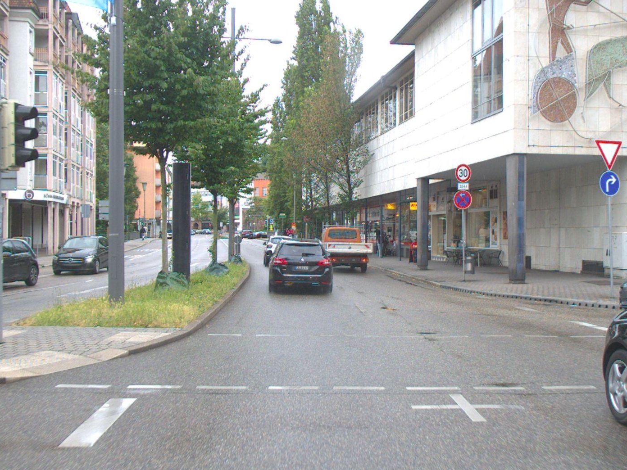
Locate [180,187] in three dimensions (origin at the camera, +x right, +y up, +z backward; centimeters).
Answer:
(-338, 114, -1861)

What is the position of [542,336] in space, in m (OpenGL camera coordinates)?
(3.63, -1.54, -11.45)

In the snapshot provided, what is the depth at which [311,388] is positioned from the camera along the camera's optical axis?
749cm

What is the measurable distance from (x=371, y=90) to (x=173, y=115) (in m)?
28.9

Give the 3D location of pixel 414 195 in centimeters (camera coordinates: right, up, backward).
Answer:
(533, 201, -3818)

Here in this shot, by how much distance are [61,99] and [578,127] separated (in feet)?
139

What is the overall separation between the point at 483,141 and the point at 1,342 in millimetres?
18360

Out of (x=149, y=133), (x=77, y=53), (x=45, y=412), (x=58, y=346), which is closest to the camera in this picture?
(x=45, y=412)

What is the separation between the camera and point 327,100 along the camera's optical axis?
157 ft

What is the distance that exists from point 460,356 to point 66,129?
178 ft

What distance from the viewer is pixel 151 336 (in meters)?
10.8

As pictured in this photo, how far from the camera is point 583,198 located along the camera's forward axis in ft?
84.3

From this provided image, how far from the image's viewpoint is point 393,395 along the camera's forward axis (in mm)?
7126

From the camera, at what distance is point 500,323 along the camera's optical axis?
44.3ft

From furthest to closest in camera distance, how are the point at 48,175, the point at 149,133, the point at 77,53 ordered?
the point at 48,175, the point at 149,133, the point at 77,53

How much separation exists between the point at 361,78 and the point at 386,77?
7507 mm

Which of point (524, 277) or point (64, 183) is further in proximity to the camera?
point (64, 183)

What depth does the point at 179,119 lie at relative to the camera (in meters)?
16.0

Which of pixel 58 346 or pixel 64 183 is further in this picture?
pixel 64 183

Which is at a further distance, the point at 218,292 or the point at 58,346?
the point at 218,292

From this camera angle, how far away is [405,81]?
39.9m

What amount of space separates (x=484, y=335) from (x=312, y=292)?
9.83 m

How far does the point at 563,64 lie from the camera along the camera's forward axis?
22136 mm
